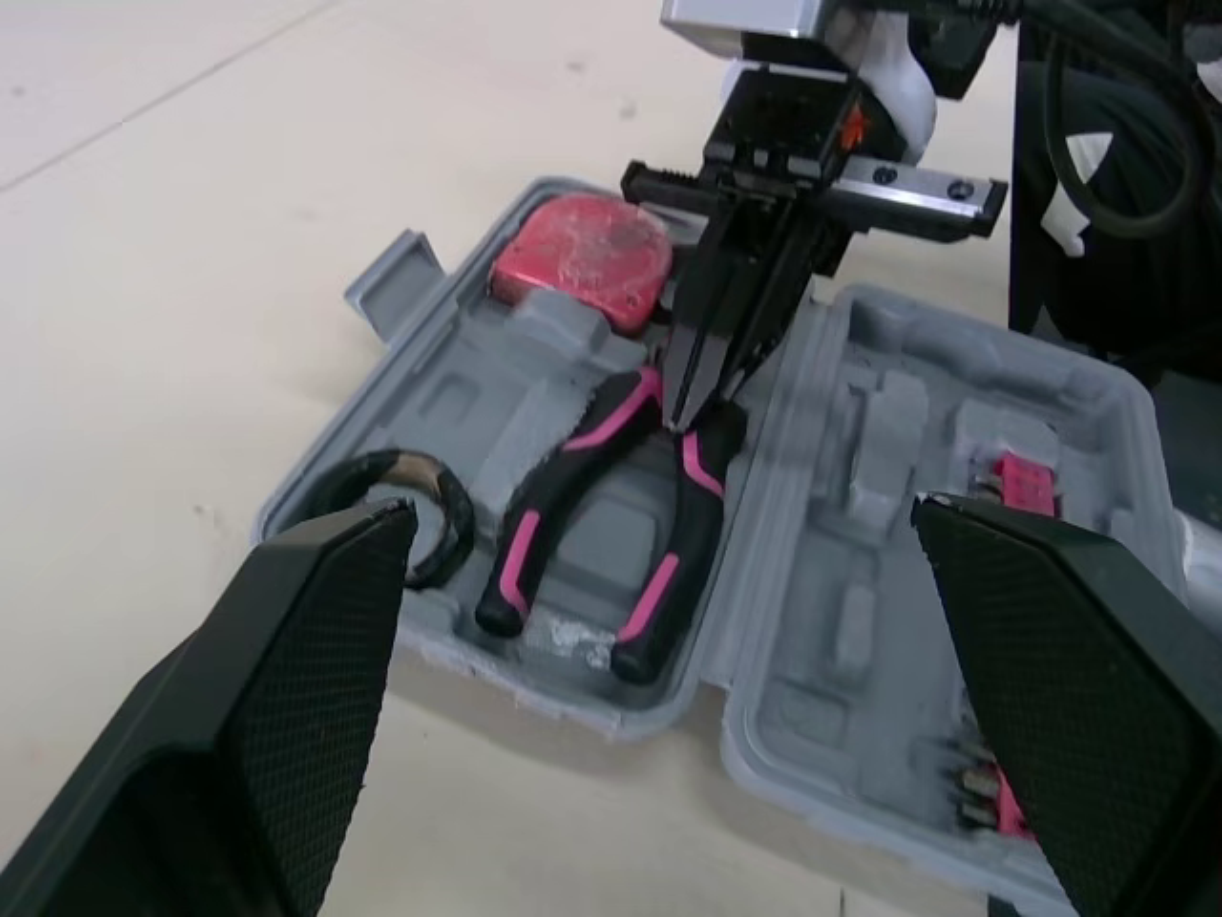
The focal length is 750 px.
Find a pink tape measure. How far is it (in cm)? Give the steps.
Location: (583, 256)
Opposite edges: (514, 238), (668, 275)
Span in the image = sqrt((668 - 514)**2 + (275 - 238)**2) = 158 px
True span ~ 5.9 cm
Depth = focal length * true span / span in the image = 750 * 5.9 / 158 = 28.0 cm
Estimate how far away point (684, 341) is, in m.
0.217
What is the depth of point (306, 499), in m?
0.202
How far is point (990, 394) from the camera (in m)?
0.280
